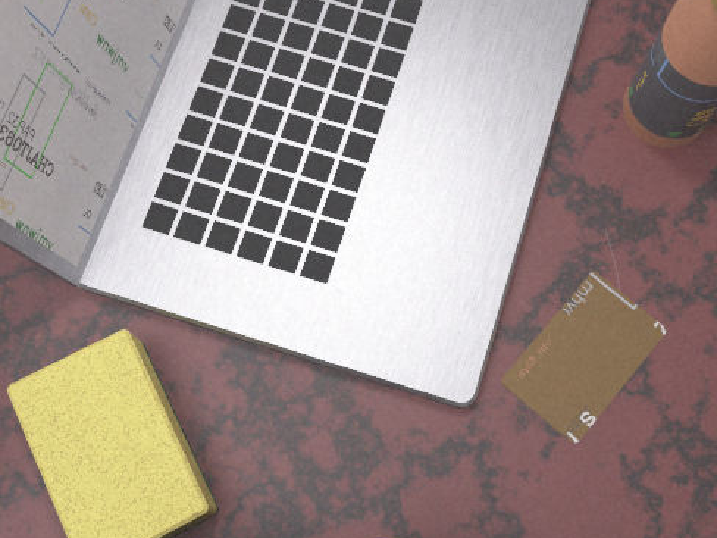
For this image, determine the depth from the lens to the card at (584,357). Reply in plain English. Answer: Looks like 0.569 m.
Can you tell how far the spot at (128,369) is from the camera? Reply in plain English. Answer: Looks like 0.533 m.
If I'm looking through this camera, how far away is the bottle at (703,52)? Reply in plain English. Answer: 0.496 m, roughly.
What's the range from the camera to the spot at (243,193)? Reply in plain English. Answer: That's 0.585 m.
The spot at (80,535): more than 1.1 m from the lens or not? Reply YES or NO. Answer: NO.
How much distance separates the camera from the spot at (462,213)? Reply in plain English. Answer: 0.580 m or so.
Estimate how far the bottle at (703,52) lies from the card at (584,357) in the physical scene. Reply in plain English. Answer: Close to 0.180 m.
